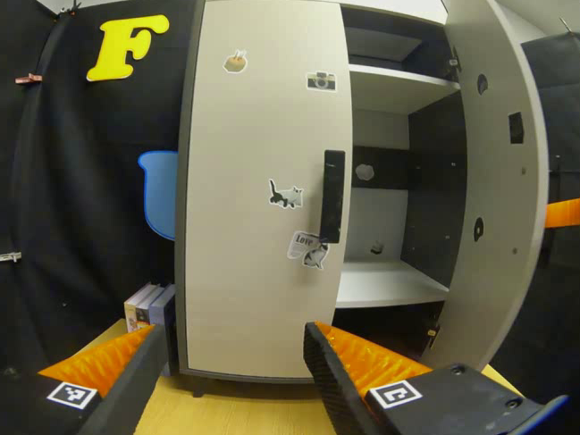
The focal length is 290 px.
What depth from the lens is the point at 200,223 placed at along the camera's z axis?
0.432m

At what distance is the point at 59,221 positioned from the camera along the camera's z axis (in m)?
0.732

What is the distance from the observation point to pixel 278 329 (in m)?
0.471

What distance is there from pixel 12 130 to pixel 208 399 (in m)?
1.077

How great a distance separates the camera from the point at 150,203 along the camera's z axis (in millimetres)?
821

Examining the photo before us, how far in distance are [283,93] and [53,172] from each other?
32.51 inches

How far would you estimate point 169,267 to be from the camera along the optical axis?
86.4 centimetres

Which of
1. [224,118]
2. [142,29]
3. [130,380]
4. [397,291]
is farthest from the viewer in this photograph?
[142,29]

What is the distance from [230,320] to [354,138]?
0.574 m

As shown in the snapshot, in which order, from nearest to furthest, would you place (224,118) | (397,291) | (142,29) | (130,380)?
(130,380), (224,118), (397,291), (142,29)

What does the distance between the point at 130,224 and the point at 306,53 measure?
764 mm

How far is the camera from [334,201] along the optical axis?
0.401 metres

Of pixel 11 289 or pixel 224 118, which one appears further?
pixel 11 289

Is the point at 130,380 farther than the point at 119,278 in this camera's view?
No

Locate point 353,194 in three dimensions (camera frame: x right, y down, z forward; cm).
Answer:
(16.9, -6.6, 74.0)

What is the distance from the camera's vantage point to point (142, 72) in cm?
74.0

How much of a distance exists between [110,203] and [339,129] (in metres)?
0.751

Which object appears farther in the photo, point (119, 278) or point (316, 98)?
point (119, 278)

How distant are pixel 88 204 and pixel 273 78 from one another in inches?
29.54

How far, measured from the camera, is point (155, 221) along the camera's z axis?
0.834m

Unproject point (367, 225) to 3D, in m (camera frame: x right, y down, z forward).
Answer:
(0.210, 0.027, 0.753)

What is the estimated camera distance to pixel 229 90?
0.403 meters

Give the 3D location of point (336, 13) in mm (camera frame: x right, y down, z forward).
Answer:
(111, -417, 398)
